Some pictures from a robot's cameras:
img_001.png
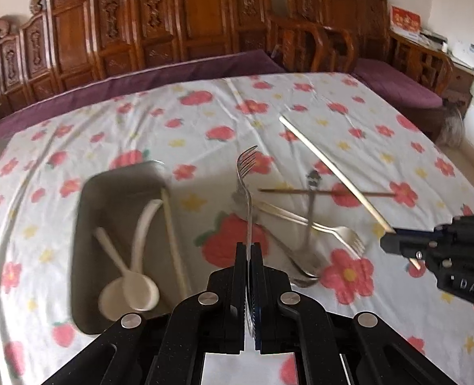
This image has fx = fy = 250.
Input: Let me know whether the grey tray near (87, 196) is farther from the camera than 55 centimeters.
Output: No
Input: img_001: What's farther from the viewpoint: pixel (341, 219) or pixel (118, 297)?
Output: Pixel (341, 219)
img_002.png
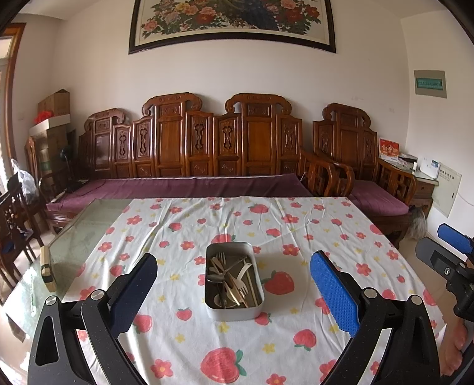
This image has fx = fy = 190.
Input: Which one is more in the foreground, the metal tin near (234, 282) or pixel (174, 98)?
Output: The metal tin near (234, 282)
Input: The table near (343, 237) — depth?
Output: Approx. 59.8 centimeters
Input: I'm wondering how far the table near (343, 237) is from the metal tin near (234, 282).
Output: Approx. 43.7 centimeters
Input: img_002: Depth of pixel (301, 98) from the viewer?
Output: Approx. 139.4 centimeters
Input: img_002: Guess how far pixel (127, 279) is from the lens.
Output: Approx. 7.7 centimeters
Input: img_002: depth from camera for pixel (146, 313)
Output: Approx. 33.6 centimeters
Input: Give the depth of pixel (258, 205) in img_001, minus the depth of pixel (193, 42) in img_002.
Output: -88.4 centimeters
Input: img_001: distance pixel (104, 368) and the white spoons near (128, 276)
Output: Approx. 20.4 centimeters
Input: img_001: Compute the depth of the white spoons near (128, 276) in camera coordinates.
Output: Approx. 23.5 centimeters
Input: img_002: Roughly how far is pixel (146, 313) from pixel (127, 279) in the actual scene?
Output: Approx. 38.0 centimeters
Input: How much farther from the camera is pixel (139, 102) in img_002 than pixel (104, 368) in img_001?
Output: 133.1 centimeters
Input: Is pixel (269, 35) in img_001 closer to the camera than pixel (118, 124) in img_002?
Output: Yes
